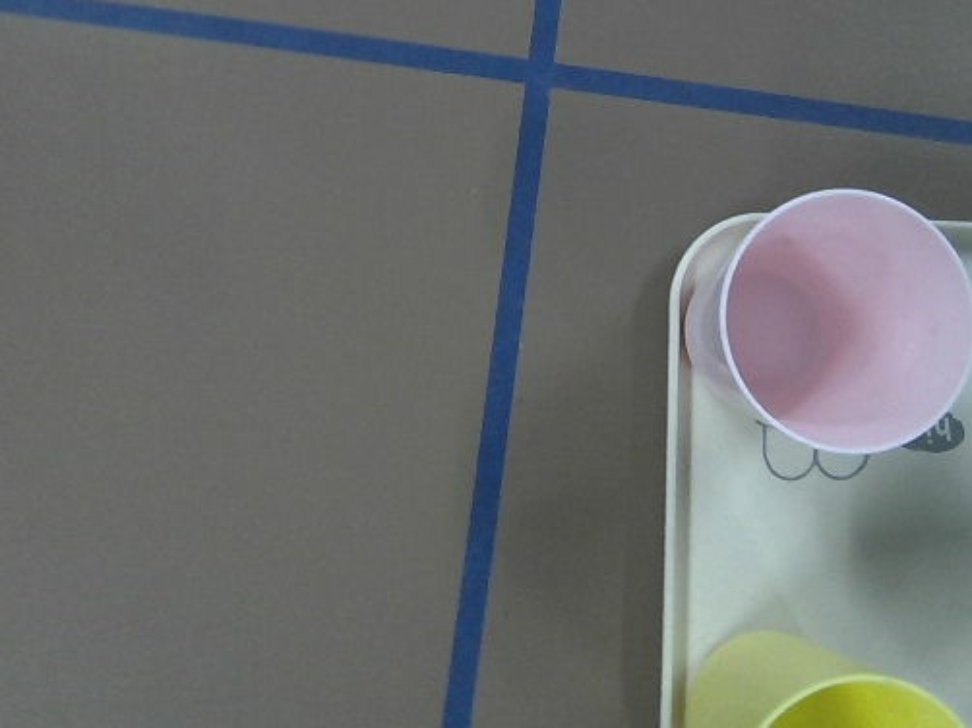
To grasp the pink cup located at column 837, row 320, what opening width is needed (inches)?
3.5 in

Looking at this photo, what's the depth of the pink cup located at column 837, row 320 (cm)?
32.7 cm

